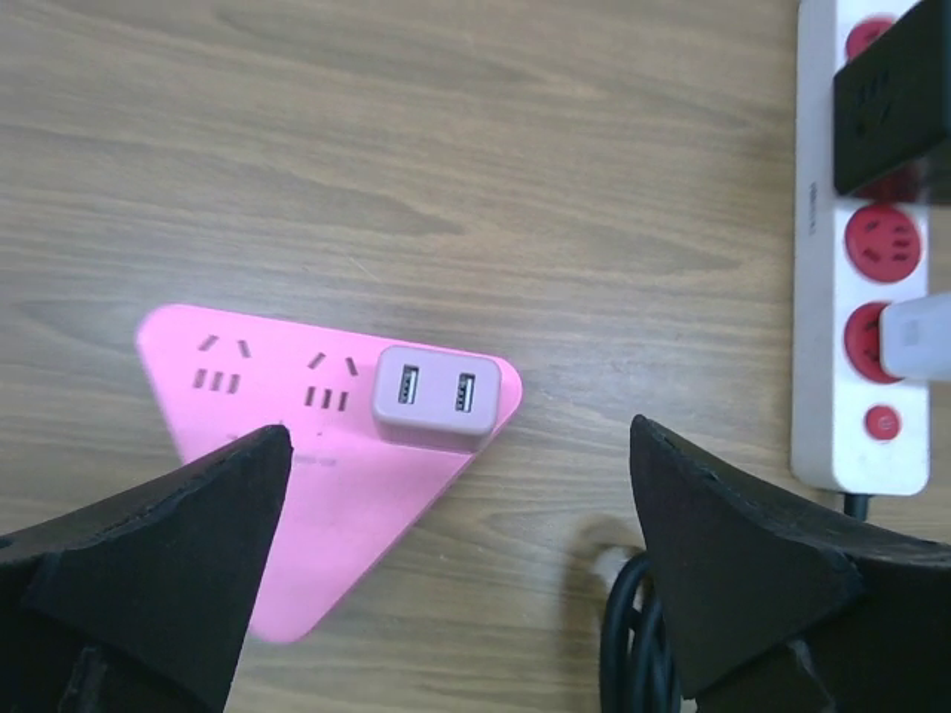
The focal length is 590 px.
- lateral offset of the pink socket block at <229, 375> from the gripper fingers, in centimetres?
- Estimate: 8.7 centimetres left.
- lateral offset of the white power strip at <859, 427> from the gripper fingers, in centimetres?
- Estimate: 17.1 centimetres right.
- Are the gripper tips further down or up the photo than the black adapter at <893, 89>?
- In the photo, the gripper tips appear further down.
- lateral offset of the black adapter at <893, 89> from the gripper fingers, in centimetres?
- Estimate: 16.5 centimetres right.
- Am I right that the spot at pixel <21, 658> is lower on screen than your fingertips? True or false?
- True.
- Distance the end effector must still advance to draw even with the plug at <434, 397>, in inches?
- Around 1.2 inches to go.
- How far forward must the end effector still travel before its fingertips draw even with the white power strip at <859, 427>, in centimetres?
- The white power strip at <859, 427>: 5.8 centimetres.
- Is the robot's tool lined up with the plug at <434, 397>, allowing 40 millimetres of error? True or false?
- true
